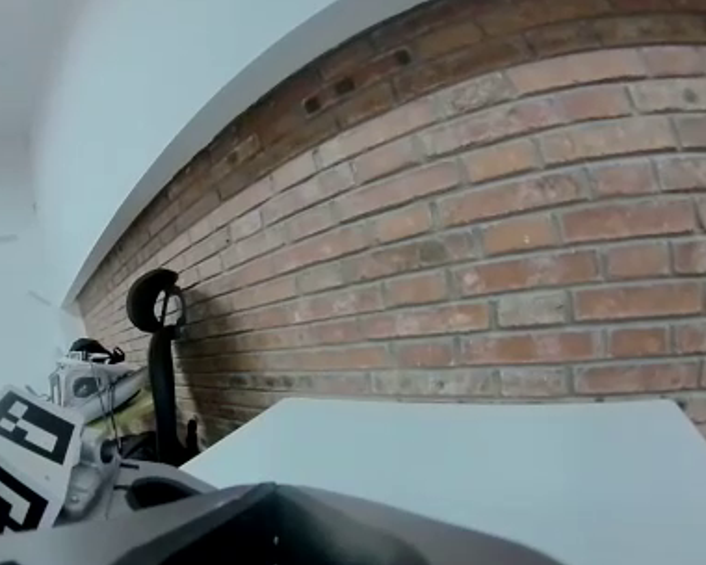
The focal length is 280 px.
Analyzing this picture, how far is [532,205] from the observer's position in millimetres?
413

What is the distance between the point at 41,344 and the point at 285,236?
2213 mm

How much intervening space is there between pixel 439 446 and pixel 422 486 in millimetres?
86

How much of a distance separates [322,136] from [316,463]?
59.1 cm

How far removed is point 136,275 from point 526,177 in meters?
1.26

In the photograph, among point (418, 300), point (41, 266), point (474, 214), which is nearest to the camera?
point (474, 214)

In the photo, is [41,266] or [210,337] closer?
[210,337]

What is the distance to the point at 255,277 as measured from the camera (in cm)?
66.3

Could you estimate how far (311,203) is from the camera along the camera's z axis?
1.884 ft

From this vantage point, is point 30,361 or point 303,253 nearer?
point 303,253

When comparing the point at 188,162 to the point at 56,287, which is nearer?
the point at 188,162

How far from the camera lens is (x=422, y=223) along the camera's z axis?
1.604 feet

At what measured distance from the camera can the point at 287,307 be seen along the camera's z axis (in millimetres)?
631

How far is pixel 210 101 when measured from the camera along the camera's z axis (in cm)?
48.5

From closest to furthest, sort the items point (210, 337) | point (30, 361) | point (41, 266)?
1. point (210, 337)
2. point (30, 361)
3. point (41, 266)

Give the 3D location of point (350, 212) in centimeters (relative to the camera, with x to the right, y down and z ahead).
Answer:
(-0.4, -13.1, 54.1)

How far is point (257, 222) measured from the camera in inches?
25.18

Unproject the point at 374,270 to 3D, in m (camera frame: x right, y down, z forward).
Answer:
(0.040, -0.023, 0.534)

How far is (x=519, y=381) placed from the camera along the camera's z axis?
1.424ft

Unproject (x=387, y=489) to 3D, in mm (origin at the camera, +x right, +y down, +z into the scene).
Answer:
(54, 253, 295)

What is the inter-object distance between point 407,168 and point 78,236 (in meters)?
1.36

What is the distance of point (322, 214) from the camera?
1.858 ft

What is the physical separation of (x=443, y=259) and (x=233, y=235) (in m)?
0.49
